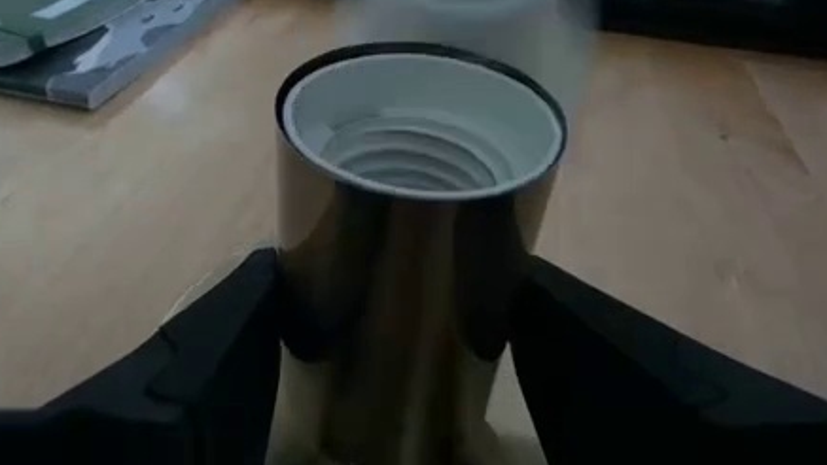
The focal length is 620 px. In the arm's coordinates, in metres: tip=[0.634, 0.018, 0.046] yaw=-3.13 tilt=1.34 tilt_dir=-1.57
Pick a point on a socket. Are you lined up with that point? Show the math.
Socket: pixel (421, 241)
Going straight down, the gripper lands at: (395, 283)
Offset right in the image ~ -0.001 m
Offset up in the image ~ -0.021 m (as if seen from straight overhead; perspective puts the point's pixel above the landing spot)
Image right, in the arm's axes = (cos(yaw), sin(yaw)) = (cos(-3.13), sin(-3.13)) = (-1.000, -0.012)
Image up, in the arm's axes = (-sin(yaw), cos(yaw)) = (0.012, -1.000)
Move = offset right * image right + offset up * image up = -0.001 * (-1.000, -0.012) + (-0.021) * (0.012, -1.000) = (0.001, 0.021) m
Target = tip + move = (0.634, 0.018) + (0.001, 0.021) = (0.635, 0.039) m
Length of the move = sqrt(0.001**2 + 0.021**2) = 0.021 m
Lined up (within 0.02 m)? 0.021 >= 0.02, so no
